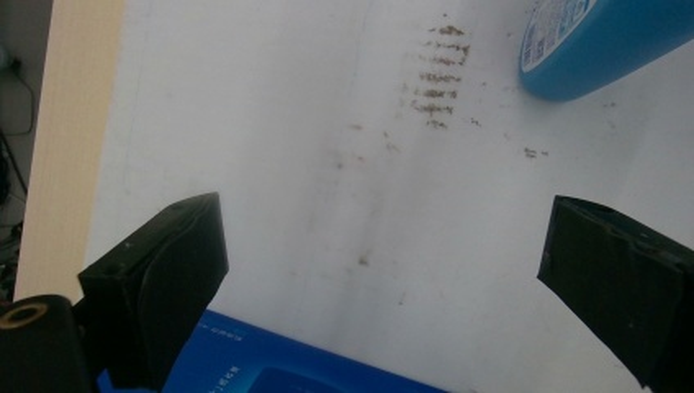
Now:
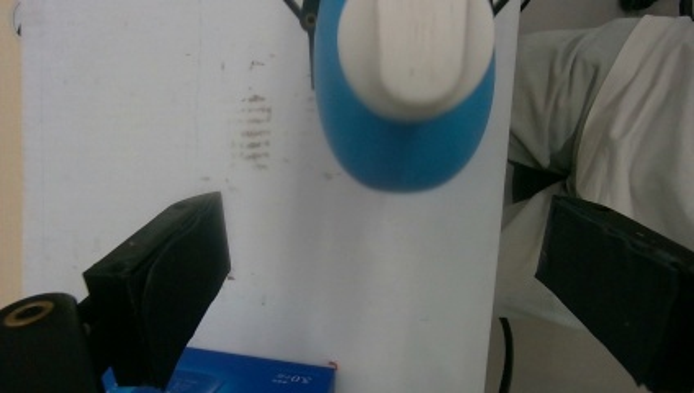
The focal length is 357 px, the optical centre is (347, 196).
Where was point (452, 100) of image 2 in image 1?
moved
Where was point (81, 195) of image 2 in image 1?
[183, 119]
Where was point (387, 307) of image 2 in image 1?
[570, 339]
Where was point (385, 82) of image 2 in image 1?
moved
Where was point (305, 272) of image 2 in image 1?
[468, 274]
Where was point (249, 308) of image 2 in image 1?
[380, 305]
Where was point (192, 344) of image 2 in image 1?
[294, 335]
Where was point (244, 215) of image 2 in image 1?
[400, 184]
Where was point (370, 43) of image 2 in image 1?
moved
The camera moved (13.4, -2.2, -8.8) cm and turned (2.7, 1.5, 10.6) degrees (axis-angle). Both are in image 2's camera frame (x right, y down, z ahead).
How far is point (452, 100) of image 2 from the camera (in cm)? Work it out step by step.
Same point in image 1: it moved, so can't triangulate
Depth ≈ 7.1 cm
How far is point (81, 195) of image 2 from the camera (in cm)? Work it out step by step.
Same point in image 1: (183, 119)
Lens distortion: small
With the camera's turn undone = (183, 119) rotated by (-2.7, -1.5, -10.6) degrees = (163, 168)
Disparity in x = 163 - 81 = 82 px
Pixels from centre = 163 - 347 = -184 px
Depth = (focal length · move right - pixels from centre · move ahead) / disparity = (357 · 13.4 - (-184) · (-8.8)) / 82 = (4783.8 - 1619.2) / 82 = 3164.6 / 82 = 38.6 cm
